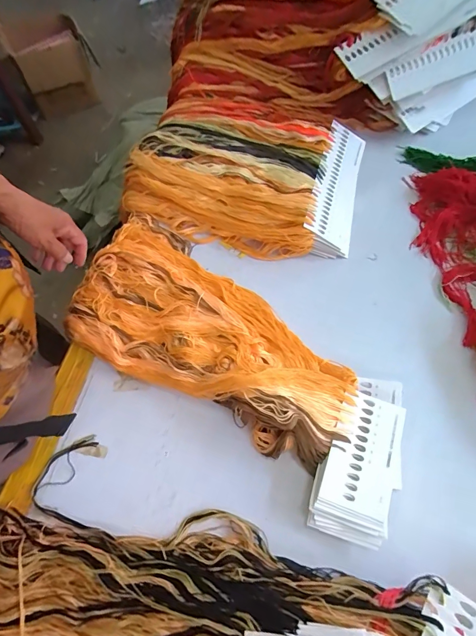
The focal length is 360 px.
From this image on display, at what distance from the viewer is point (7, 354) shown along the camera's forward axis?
33.5 cm

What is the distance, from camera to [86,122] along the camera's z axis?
175.1cm

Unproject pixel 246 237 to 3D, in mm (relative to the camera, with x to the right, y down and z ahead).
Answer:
(13, -131, 588)

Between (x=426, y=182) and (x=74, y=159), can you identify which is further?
(x=74, y=159)

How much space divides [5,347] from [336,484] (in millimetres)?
365

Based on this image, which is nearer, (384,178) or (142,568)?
(142,568)

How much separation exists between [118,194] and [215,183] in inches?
33.15

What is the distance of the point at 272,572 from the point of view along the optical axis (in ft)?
1.253

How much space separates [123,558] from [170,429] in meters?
0.146

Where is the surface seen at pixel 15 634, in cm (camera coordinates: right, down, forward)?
(-21.1, 30.0, 34.3)

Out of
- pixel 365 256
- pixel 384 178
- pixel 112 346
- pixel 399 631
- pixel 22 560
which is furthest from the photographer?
pixel 384 178

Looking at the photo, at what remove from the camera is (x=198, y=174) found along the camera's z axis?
62.9 cm

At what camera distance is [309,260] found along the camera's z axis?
1.908ft

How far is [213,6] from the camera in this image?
0.741 m

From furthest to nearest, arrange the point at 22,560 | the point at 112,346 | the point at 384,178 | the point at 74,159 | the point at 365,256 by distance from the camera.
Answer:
1. the point at 74,159
2. the point at 384,178
3. the point at 365,256
4. the point at 112,346
5. the point at 22,560

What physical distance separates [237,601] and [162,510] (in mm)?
128

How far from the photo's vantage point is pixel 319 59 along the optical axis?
666 mm

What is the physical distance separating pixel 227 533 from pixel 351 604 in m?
0.141

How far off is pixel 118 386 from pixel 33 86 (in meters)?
1.933

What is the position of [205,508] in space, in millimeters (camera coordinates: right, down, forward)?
(-39, 227, 431)

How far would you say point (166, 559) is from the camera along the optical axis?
15.37 inches

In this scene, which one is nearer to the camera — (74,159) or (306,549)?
(306,549)

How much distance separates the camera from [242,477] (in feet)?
1.459
